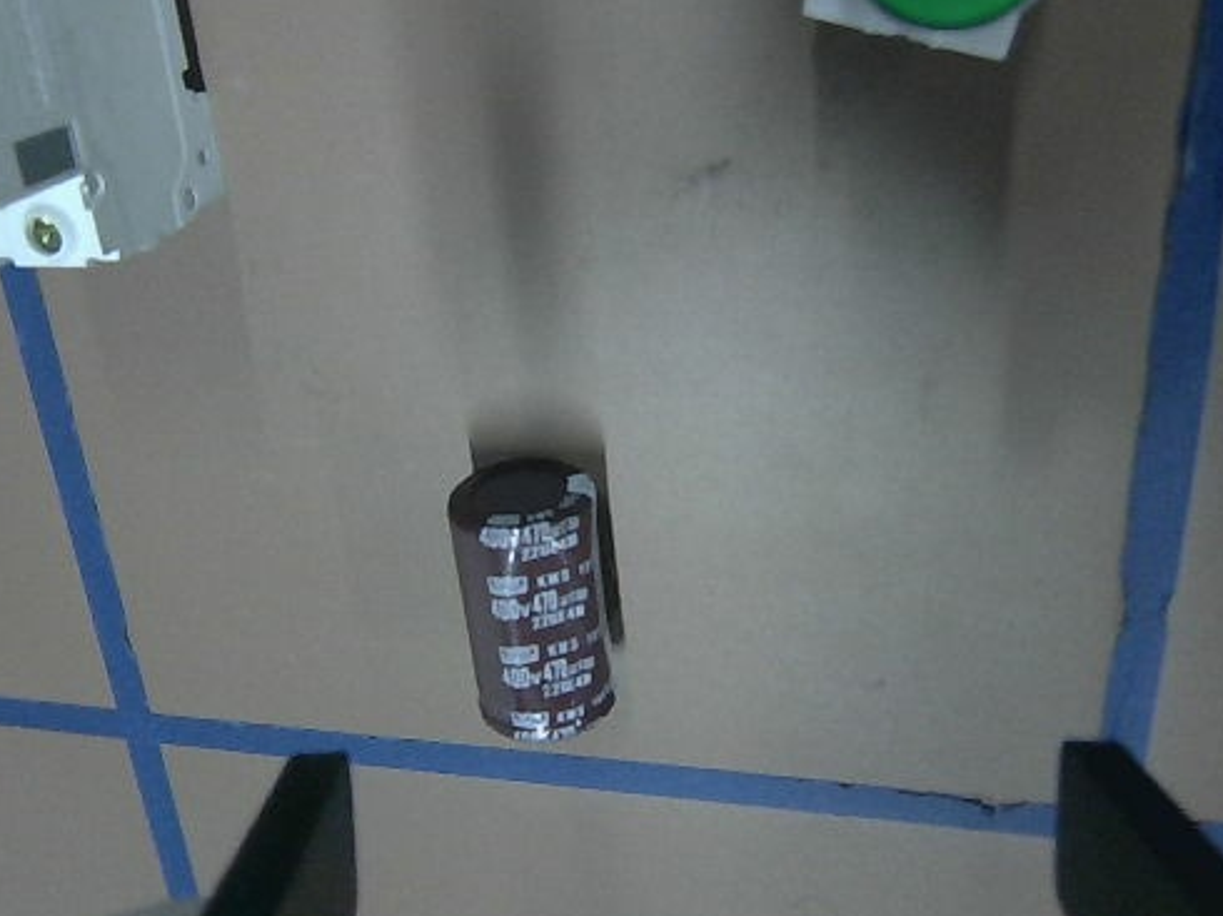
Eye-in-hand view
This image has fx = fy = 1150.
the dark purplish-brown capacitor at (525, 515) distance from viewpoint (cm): 22.1
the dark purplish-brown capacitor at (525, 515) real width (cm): 2.7
